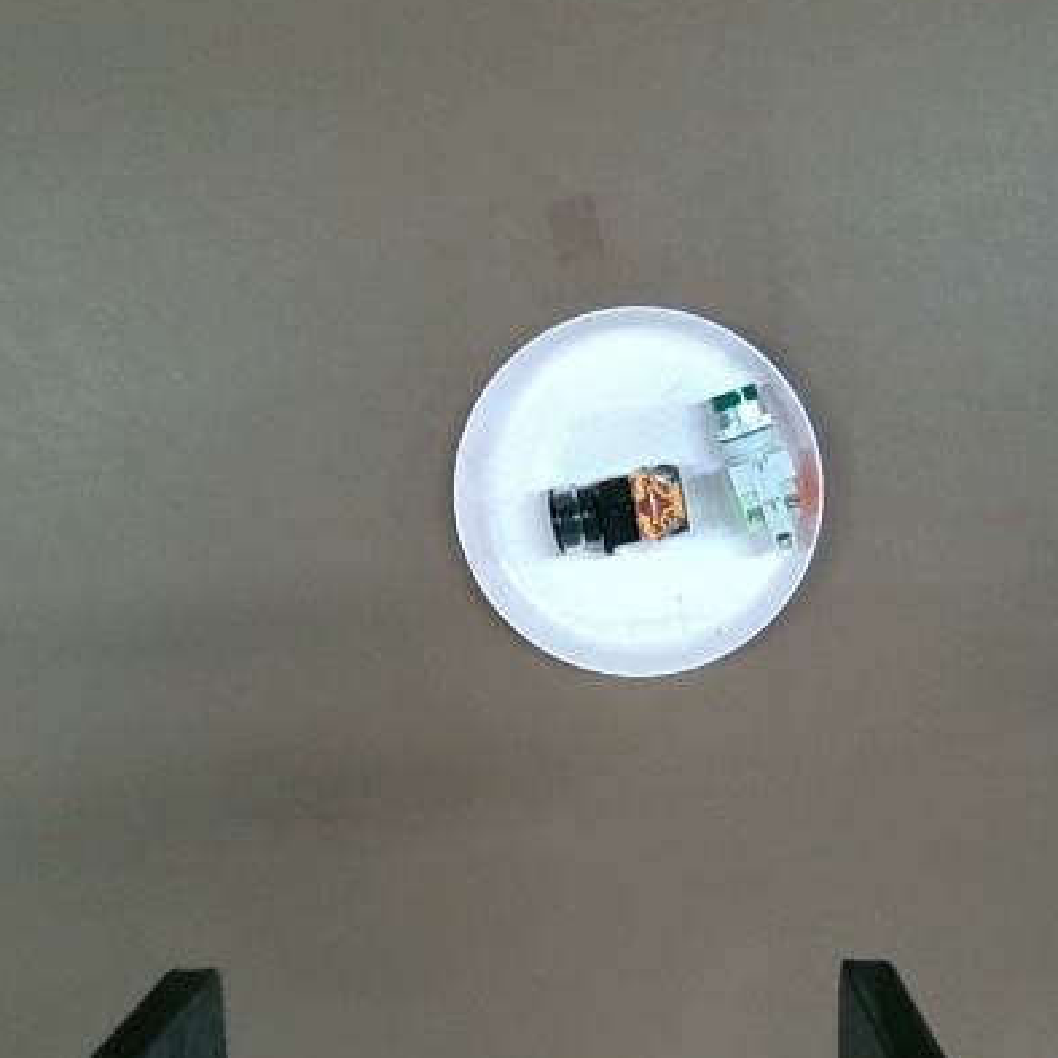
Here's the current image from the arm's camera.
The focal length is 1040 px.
Could you tell me the width of the plate (metres)?
0.187

Depth to the plate, please. Give it in metres.
0.529

